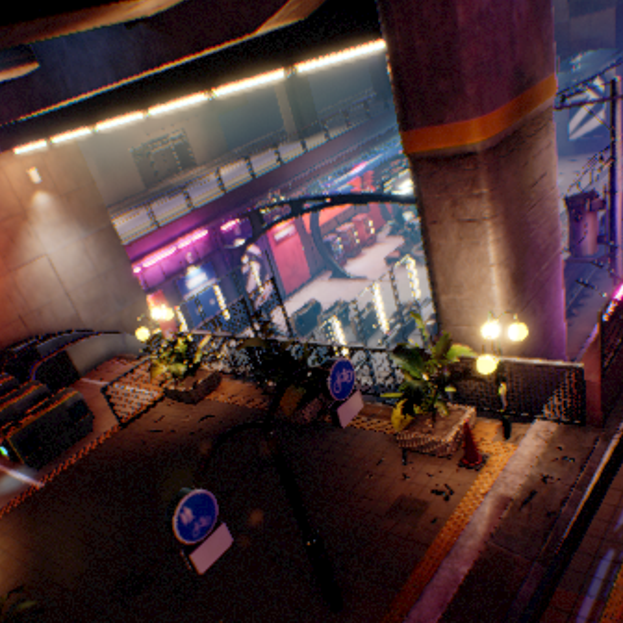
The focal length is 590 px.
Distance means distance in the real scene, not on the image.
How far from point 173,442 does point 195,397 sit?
1527 millimetres

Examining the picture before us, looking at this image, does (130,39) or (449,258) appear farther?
(130,39)

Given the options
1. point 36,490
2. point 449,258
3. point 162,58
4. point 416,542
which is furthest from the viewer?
point 36,490

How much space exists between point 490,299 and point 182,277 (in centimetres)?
2321

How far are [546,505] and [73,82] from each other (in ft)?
41.2

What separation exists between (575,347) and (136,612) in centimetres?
2279

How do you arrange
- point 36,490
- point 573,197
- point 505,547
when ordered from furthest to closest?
point 573,197, point 36,490, point 505,547

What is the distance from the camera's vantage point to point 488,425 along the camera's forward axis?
1048cm

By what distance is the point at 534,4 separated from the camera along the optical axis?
10.3 m

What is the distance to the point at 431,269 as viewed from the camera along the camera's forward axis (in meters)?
11.1

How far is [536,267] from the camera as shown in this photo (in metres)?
11.4

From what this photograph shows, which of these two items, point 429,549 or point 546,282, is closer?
point 429,549

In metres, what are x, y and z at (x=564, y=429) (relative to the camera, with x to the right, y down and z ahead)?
(4.30, 2.04, 9.81)

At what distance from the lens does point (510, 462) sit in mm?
9335

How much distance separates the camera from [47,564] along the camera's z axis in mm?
10250

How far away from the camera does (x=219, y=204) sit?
3366 cm

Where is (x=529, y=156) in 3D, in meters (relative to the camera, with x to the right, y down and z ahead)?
(3.74, -2.52, 10.78)

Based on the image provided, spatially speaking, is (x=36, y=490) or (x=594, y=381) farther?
(x=36, y=490)

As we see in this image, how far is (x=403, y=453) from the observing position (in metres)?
10.4

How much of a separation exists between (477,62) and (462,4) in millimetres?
731

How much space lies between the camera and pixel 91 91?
13485 millimetres

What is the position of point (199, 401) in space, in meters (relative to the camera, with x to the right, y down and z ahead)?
(-2.76, 2.30, 14.49)

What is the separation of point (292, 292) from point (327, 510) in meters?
28.8
